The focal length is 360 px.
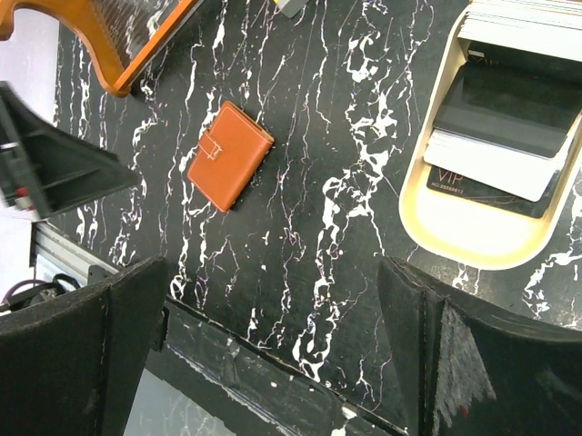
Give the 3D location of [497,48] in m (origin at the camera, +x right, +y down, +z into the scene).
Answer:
(0.134, -0.112, 0.230)

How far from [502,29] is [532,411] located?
0.789 feet

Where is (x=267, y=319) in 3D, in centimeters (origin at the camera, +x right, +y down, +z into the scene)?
(-2.7, 11.3, 41.2)

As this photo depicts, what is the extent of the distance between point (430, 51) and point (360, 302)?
233 mm

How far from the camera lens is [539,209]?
0.260 m

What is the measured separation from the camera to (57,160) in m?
0.280

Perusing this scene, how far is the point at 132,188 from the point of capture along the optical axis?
0.532 m

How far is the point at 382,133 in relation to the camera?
0.326m

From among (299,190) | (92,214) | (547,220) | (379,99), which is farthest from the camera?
(92,214)

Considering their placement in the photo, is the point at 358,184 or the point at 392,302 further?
the point at 358,184

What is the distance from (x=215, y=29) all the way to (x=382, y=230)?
30.8 cm

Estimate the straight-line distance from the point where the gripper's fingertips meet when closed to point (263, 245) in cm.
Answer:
25.9

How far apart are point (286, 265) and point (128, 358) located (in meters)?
0.289

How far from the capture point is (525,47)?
21.7cm

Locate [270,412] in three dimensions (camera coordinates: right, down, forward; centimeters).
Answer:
(-2.5, 22.8, 42.2)

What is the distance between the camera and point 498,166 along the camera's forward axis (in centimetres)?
25.7

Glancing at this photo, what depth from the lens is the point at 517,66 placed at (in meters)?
0.246

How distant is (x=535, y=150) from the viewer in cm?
24.5

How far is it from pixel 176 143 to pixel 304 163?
0.648ft

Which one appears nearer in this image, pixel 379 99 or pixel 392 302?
pixel 392 302

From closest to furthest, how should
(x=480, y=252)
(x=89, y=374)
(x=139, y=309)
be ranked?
(x=89, y=374), (x=139, y=309), (x=480, y=252)

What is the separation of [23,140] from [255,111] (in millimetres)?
220

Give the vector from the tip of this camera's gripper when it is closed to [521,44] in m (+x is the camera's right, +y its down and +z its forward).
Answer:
(0.150, -0.126, 0.069)

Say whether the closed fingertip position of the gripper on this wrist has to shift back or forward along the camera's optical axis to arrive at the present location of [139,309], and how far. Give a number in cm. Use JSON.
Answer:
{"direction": "back", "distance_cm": 3.4}

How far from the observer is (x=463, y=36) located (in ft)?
0.769

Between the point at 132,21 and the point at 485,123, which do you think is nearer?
the point at 485,123

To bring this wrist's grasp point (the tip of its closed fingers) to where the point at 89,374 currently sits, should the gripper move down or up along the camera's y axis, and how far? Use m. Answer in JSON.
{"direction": "down", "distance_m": 0.020}
